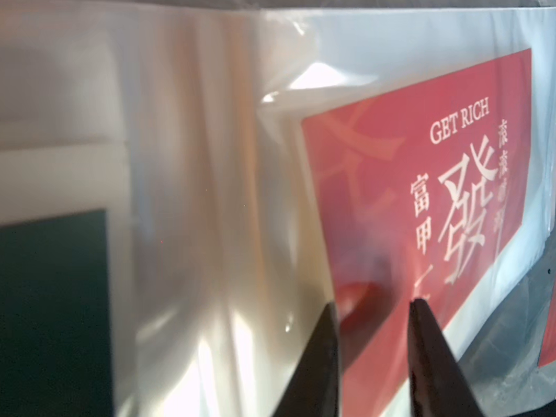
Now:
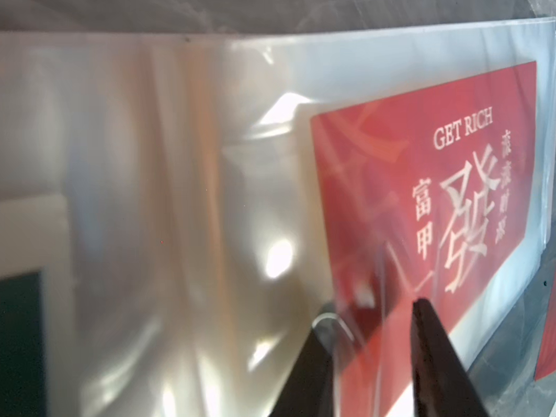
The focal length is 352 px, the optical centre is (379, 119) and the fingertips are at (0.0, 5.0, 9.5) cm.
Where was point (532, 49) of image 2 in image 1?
[537, 39]
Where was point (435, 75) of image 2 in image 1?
[446, 56]
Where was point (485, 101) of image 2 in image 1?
[492, 85]
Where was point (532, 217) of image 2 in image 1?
[531, 206]
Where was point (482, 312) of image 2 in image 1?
[482, 297]
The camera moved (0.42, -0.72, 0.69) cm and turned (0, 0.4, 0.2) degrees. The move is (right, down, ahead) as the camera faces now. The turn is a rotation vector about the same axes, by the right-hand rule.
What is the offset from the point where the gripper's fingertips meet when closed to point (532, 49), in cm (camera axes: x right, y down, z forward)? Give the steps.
Same point in image 1: (537, 39)
Lens distortion: small
With the camera's turn undone = (537, 39) rotated by (0, -0.4, -0.2) degrees = (534, 39)
Shift in y = 39 - 49 = -10 px
Pixels from centre = 39 - 119 = -80 px
Depth = (focal length * move down - pixels from centre * move ahead) / shift = (352 * (-0.72) - (-80) * 0.69) / (-10) = (-253.44 - (-55.2)) / (-10) = -198.24 / (-10) = 19.8 cm
Right of the camera: about 8.6 cm
Down from the camera: about -3.7 cm
From the fingertips = (right, down, depth) - fingertips = (8.6, -3.7, 19.8) - (0.0, 5.0, 9.5) = (8.6, -8.7, 10.3) cm
If I closed now, would that point be between the fingertips? no
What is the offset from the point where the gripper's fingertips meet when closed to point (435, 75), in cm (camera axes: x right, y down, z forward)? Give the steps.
Same point in image 1: (446, 56)
Lens distortion: small, but non-square pixels can throw off triangulation
Estimated depth: about 12.2 cm
Right of the camera = (x - centre x) * depth / focal length = (435 - 379) * 12.2 / 352 = 1.9 cm
Down from the camera = (y - centre y) * depth / focal length = (75 - 119) * 12.2 / 352 = -1.5 cm
From the fingertips = (right, down, depth) - fingertips = (1.9, -1.5, 12.2) - (0.0, 5.0, 9.5) = (1.9, -6.5, 2.7) cm
If I closed now, would that point be between the fingertips? no
